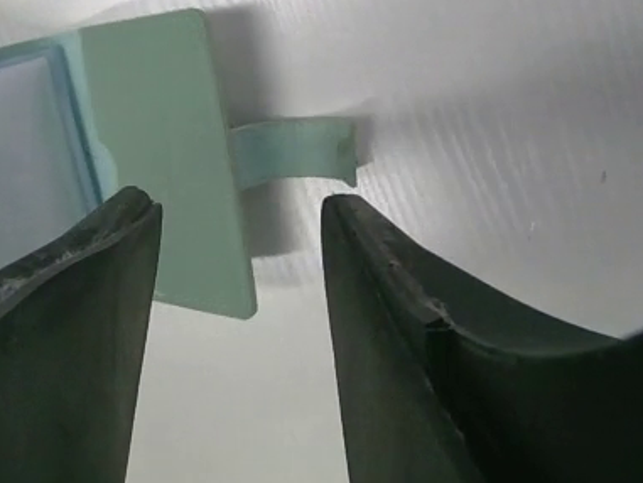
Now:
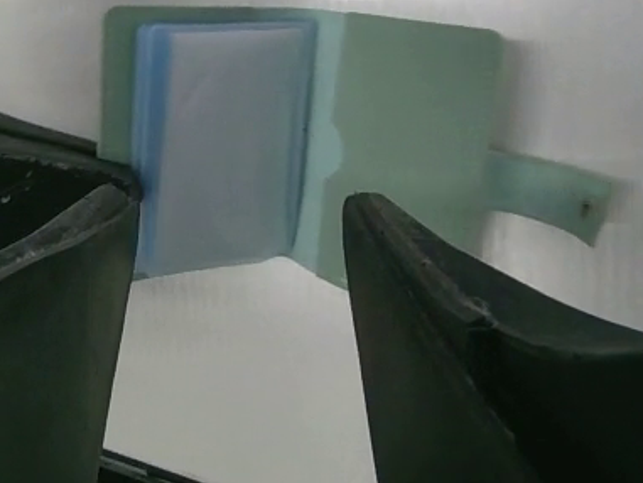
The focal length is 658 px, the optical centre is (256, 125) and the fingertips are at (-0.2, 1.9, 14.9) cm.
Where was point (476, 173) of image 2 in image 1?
[225, 151]
